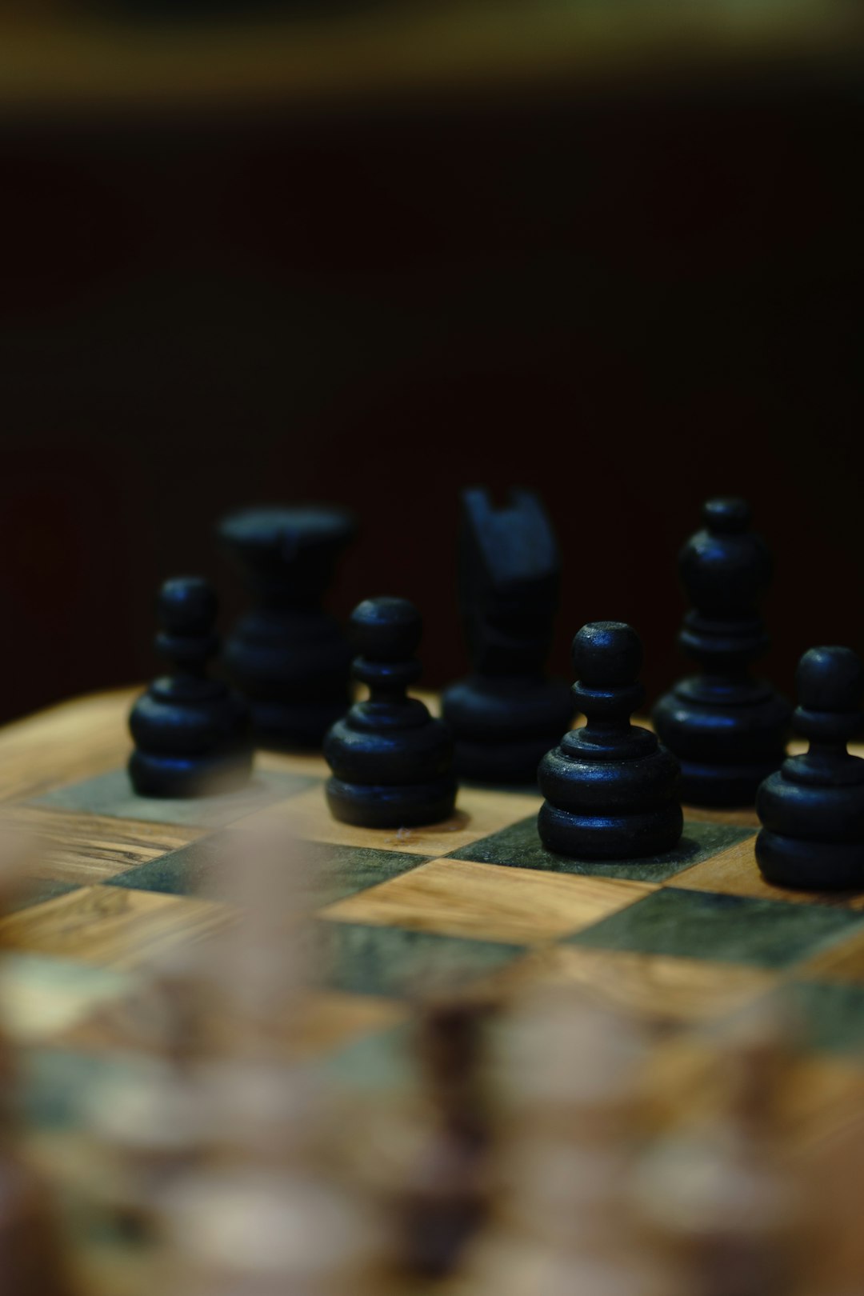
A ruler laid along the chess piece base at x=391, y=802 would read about two centimetres.
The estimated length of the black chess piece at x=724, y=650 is five centimetres.
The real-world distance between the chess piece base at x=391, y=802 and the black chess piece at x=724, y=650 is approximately six centimetres.
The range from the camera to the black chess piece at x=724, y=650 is forty-one centimetres.
